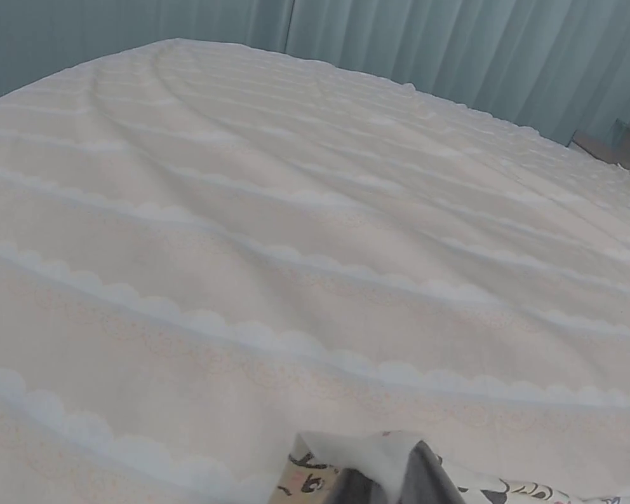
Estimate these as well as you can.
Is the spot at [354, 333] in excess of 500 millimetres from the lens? No.
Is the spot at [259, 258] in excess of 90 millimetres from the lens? Yes.
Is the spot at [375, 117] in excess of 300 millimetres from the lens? Yes.
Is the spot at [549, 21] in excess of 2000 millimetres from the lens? No.
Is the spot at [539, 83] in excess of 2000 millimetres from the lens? No.
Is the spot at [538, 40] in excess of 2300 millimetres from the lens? No.
